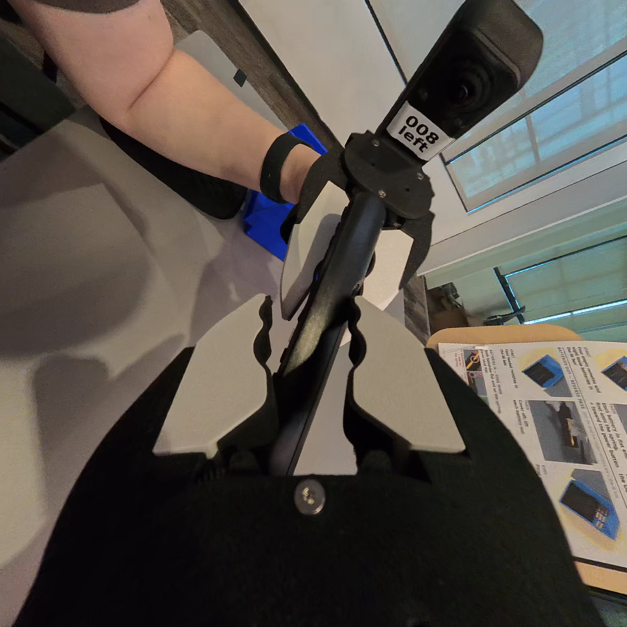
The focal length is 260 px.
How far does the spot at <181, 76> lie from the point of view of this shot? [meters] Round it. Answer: 0.26 m.
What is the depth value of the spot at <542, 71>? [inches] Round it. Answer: 84 in.
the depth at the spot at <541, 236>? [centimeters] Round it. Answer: 294 cm.
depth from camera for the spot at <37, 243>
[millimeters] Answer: 234 mm.
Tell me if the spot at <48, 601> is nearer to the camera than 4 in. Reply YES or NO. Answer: YES.
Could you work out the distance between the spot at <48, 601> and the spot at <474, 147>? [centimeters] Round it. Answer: 348 cm.
